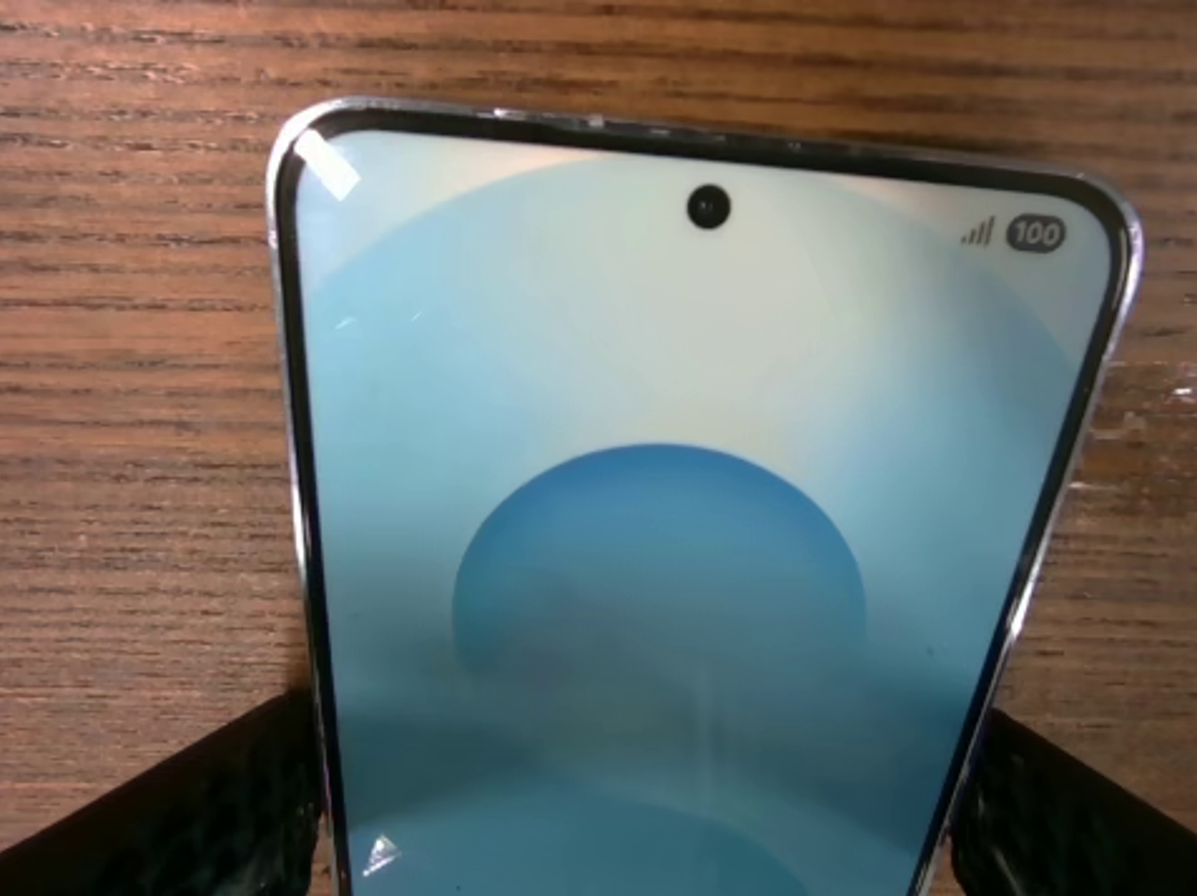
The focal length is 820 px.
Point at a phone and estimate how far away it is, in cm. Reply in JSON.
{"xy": [696, 362], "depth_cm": 6.9}
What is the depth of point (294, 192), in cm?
6.5
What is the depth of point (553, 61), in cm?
6.8
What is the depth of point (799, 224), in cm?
6.5
